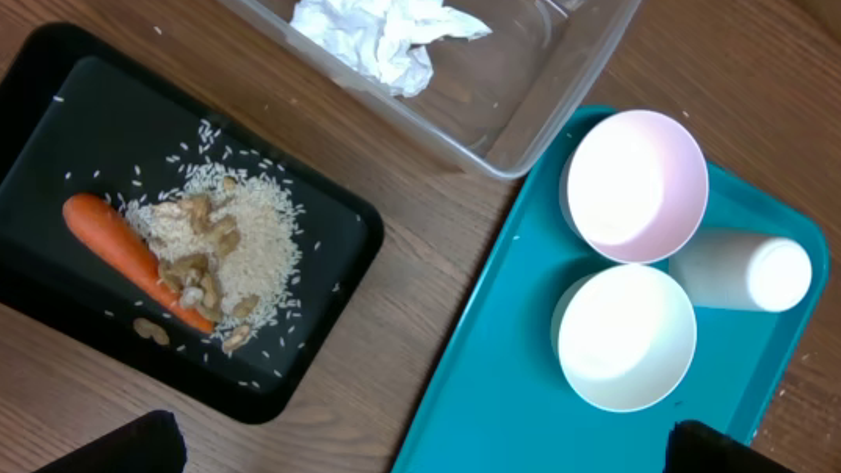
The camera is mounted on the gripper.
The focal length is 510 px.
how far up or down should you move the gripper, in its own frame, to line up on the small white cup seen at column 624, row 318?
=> Down by 16.8 cm.
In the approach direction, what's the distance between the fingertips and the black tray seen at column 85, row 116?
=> 30.7 cm.
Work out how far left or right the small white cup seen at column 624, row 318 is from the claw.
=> Right by 17.1 cm.
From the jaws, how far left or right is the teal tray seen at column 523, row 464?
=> Right by 8.6 cm.
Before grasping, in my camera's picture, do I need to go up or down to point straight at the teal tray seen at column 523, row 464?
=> Down.
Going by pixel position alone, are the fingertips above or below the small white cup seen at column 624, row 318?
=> Below.
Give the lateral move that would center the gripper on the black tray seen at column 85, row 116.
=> Left by 25.2 cm.
